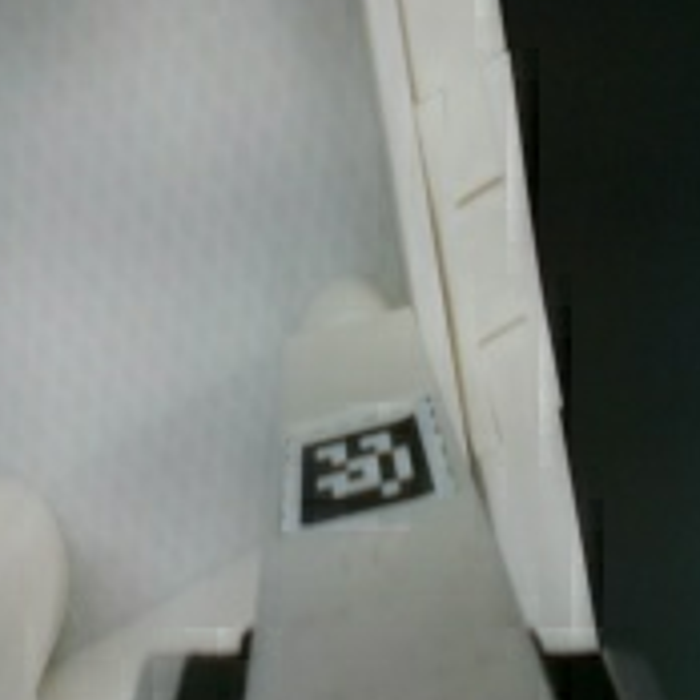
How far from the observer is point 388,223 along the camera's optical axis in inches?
6.79

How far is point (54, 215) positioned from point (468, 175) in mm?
108

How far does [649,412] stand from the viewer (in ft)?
0.612

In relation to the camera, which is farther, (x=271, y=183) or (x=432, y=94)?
(x=271, y=183)

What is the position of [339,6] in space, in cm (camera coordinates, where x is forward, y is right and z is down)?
(16.4, -0.3, -5.0)

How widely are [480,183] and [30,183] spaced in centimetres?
11.6

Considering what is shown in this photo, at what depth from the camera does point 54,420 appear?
177 millimetres

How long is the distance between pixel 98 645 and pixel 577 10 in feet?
0.544

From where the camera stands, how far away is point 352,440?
98 millimetres

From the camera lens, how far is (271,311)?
0.175 m

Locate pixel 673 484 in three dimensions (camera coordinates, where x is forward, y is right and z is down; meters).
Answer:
(0.191, 0.097, 0.023)

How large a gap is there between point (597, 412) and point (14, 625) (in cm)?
15.8

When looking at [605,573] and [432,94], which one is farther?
[605,573]

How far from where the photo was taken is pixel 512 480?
15.7 cm

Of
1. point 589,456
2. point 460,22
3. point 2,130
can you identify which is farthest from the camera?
point 589,456

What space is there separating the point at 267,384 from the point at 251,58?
0.050 m

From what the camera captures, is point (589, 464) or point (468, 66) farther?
point (589, 464)

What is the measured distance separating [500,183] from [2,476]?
142mm

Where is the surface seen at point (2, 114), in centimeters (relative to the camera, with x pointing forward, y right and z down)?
(16.5, -8.9, -3.4)

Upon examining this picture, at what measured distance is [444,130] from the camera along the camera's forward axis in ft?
0.474

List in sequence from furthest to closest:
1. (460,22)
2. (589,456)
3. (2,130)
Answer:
1. (589,456)
2. (2,130)
3. (460,22)

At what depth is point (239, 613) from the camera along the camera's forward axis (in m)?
0.167

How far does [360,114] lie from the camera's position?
16.8cm
